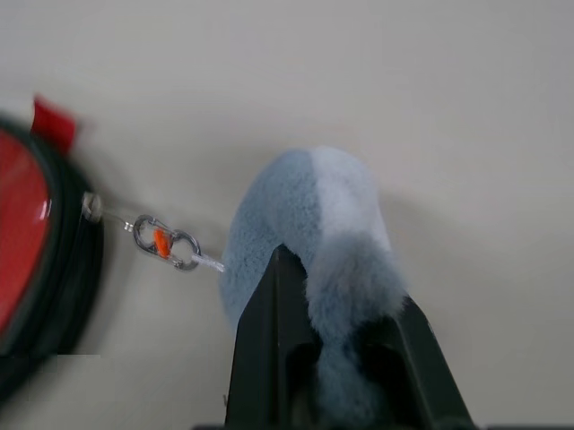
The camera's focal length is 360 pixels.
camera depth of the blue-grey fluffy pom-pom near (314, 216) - 7.9 cm
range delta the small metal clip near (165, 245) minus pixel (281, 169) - 6.4 cm
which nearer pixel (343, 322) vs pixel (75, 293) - Pixel (343, 322)
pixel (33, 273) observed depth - 14.7 cm
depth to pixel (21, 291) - 14.4 cm
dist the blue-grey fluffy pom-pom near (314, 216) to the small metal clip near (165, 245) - 10.6 cm
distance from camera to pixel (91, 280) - 16.4 cm
